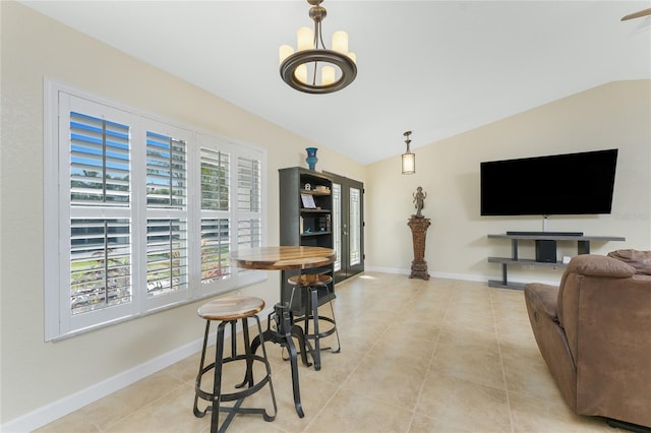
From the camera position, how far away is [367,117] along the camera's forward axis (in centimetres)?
367

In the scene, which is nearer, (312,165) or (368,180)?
(312,165)

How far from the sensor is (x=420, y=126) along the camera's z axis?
4281mm

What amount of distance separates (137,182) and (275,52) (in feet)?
4.91

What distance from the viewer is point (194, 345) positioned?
2.38 meters

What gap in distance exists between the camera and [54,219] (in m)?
1.58

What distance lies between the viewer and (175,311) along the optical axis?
2.24m

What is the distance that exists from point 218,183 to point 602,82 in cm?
559

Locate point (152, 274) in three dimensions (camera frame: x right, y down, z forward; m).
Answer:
(-1.37, 0.46, 2.07)

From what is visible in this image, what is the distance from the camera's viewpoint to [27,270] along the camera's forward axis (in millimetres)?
1508

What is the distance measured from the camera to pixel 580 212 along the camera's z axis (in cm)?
392

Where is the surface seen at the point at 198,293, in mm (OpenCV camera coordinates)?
(-1156, 701, 2391)

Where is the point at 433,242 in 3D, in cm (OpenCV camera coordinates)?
(217, 52, 525)

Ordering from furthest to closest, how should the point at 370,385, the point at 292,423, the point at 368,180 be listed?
the point at 368,180 → the point at 370,385 → the point at 292,423

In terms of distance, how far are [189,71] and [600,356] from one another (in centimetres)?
338

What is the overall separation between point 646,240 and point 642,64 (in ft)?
7.85

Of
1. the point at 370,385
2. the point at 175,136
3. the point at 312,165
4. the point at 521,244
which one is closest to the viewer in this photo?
the point at 370,385

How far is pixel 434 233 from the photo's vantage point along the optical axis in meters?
5.24

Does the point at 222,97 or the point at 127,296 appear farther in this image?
the point at 222,97

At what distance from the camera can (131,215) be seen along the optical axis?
6.31 ft

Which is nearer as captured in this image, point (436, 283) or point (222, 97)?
point (222, 97)

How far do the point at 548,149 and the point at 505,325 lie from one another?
3226mm

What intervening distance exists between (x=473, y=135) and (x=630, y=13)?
2538mm
